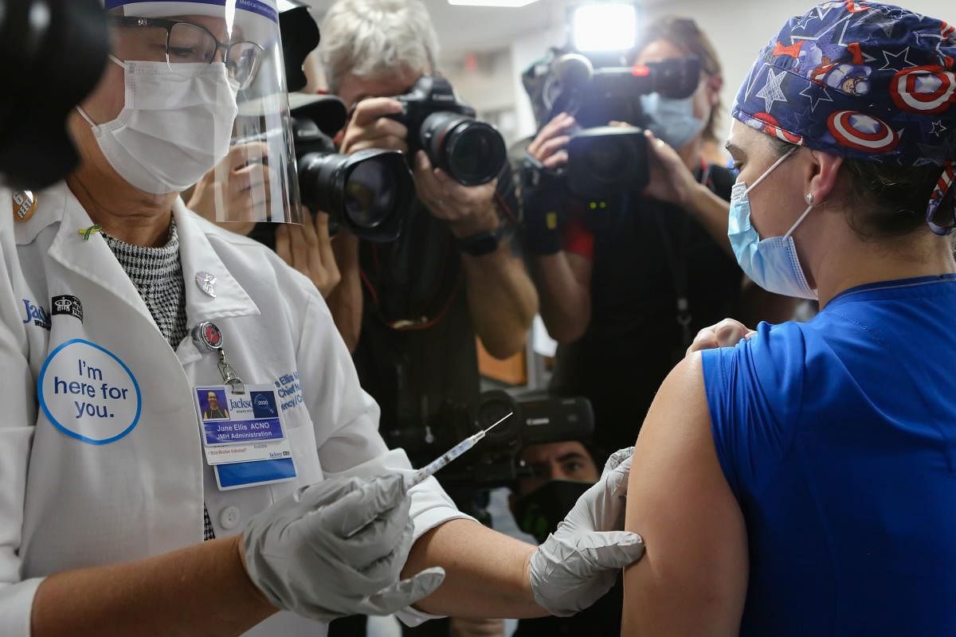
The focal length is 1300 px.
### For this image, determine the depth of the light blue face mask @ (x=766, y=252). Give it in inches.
50.0 inches.

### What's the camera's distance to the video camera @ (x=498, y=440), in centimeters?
Its depth is about 167.8 centimeters.

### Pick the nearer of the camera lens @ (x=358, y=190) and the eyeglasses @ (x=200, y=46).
Going with the eyeglasses.

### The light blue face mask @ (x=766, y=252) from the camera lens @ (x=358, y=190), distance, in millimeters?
It comes to 531 millimeters.

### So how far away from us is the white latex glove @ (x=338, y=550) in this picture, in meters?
Maybe 1.098 meters.

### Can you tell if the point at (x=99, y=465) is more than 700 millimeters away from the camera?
Yes

